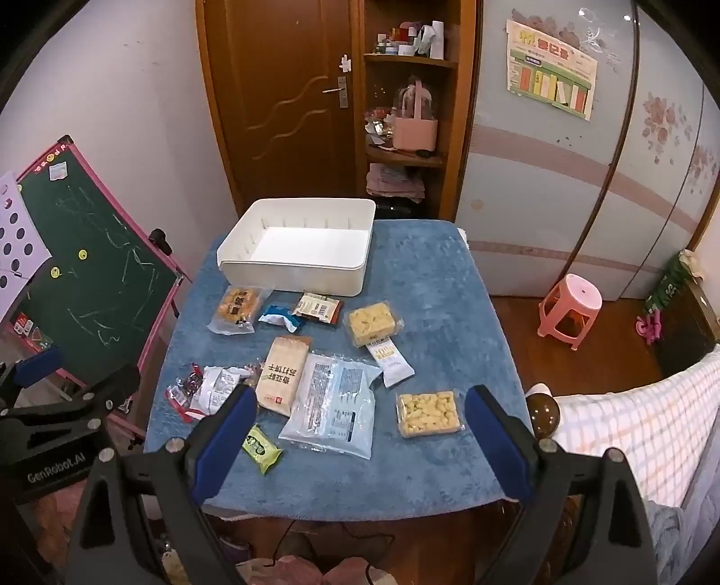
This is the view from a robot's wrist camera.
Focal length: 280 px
Compute the depth difference, point [267, 159] minus point [185, 487].
about 55.6 inches
How far into the scene is point [289, 369], counting from the camera?
about 15.7 inches
Checking: how far is point [373, 379] from my camera right now?
about 15.8 inches
Work out how far point [367, 246] is from the camera's viewpoint.
about 20.3 inches
Give the depth of point [250, 189] relative to the camera.
about 64.1 inches
Tell me the distance between point [289, 369] and point [185, 487].
about 13.9 inches
What depth does the camera see point [546, 202] at?
about 36.8 inches
